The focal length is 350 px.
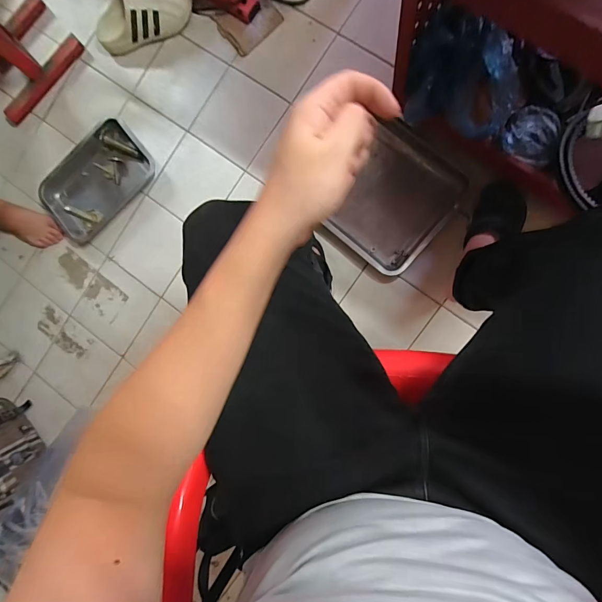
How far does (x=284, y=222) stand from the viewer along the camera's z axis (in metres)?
0.237

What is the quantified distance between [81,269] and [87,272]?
1.7cm

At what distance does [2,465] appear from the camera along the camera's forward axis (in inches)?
32.69

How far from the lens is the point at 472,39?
66.2cm

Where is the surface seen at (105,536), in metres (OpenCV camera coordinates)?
(-0.117, 0.142, 0.200)

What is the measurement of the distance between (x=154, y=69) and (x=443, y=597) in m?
1.181

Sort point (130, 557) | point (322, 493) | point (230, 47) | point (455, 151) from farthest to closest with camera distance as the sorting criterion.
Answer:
point (230, 47) → point (455, 151) → point (322, 493) → point (130, 557)

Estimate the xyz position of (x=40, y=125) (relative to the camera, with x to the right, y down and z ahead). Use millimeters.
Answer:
(-698, -465, 1010)

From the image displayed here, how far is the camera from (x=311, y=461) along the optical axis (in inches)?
12.49

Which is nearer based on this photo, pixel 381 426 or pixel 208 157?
pixel 381 426

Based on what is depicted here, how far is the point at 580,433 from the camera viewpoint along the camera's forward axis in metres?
0.292

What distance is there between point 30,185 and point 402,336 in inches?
42.27

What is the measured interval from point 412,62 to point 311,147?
23.91 inches

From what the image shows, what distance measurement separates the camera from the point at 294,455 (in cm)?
31.6

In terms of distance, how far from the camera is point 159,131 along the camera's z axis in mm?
935

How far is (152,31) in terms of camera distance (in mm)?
925

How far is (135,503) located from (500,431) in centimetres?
32.0

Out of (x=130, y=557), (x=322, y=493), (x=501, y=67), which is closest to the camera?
(x=130, y=557)

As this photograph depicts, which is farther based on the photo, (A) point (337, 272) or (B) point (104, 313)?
(B) point (104, 313)

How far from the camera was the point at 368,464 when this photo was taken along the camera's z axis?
0.322 m

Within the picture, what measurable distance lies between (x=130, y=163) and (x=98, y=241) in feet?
0.729

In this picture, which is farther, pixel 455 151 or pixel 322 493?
pixel 455 151

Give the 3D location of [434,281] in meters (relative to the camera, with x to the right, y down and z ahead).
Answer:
(0.313, -0.041, 0.823)
